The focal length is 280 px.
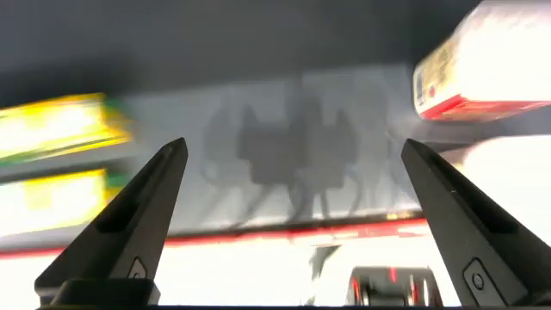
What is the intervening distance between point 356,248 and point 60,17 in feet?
1.180

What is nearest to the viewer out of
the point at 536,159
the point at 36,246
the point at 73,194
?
the point at 536,159

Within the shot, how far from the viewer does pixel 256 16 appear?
0.268 m

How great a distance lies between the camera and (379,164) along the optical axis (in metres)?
0.251

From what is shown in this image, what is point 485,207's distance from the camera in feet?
0.285

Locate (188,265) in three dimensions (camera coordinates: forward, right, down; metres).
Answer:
(0.255, -0.081, 0.096)

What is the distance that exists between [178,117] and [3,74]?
18.1cm

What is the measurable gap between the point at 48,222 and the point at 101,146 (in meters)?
0.077

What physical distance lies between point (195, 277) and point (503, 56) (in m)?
0.285

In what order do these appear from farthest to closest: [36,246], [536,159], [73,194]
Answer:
[36,246], [73,194], [536,159]

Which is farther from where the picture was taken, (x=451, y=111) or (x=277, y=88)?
(x=277, y=88)

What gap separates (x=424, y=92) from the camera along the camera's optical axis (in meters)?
0.233

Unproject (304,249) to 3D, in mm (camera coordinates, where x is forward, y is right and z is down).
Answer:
(252, 24, 80)

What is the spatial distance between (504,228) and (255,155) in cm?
19.6

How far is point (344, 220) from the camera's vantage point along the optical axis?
0.810ft

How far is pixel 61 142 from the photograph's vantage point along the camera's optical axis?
8.80 inches

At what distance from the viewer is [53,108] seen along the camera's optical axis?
0.222m

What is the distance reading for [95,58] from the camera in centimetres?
26.9

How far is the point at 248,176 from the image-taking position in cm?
25.3

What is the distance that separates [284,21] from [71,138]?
211 millimetres

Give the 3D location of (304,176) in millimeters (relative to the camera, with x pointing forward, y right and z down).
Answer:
(252, 24, 15)

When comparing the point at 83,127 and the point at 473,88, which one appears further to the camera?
the point at 83,127

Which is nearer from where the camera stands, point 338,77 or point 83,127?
point 83,127
